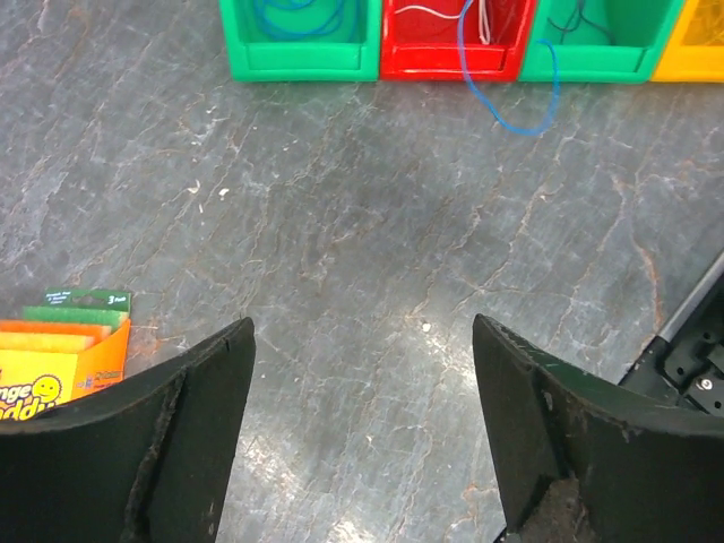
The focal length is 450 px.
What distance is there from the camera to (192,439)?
97 mm

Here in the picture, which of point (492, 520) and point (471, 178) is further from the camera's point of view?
point (471, 178)

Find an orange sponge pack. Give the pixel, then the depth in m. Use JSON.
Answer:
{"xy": [61, 356], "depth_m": 0.277}

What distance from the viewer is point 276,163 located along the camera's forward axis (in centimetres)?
38.0

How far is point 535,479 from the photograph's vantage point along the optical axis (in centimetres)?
9.5

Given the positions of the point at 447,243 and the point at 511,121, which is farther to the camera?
the point at 511,121

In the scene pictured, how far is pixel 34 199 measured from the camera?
0.359 metres

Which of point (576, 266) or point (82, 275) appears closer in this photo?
point (82, 275)

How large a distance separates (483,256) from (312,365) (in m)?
0.170

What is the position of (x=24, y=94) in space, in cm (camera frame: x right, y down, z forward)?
(-29.3, -15.2, 37.4)

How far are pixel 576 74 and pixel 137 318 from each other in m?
0.419

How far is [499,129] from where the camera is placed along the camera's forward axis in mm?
402

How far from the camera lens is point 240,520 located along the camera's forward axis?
329 mm

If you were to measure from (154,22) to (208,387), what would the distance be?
1.355ft

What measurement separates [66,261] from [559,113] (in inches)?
17.56

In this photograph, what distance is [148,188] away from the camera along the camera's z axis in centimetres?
36.8

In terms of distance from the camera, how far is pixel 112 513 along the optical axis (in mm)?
68

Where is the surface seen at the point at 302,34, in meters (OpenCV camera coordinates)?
(-0.061, -0.217, 0.402)
